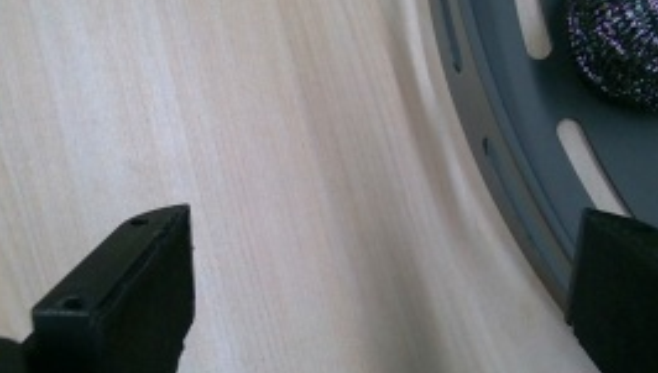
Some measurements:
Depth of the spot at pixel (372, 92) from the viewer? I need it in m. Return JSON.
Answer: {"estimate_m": 0.177}
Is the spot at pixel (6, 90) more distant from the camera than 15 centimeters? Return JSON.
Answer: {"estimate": true}
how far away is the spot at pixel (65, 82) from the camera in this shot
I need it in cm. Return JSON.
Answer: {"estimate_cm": 18.2}
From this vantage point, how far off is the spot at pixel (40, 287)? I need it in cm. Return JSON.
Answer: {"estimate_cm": 17.8}
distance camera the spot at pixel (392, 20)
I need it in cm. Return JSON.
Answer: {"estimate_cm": 17.8}
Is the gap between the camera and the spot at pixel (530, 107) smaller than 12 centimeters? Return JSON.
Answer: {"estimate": false}
